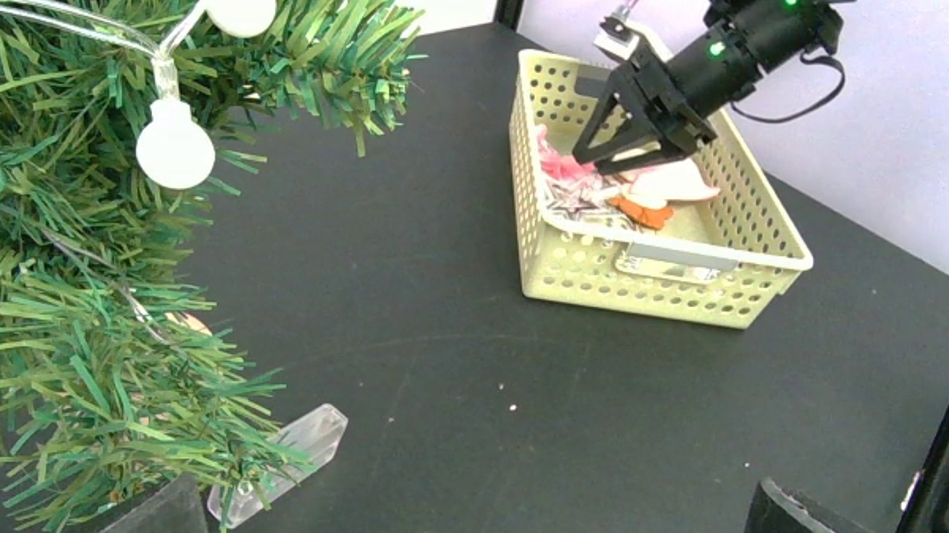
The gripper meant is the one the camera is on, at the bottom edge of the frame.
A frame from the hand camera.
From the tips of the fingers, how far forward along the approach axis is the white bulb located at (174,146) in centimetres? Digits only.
6.1
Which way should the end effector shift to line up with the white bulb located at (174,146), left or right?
left
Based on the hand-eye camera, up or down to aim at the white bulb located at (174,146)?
up
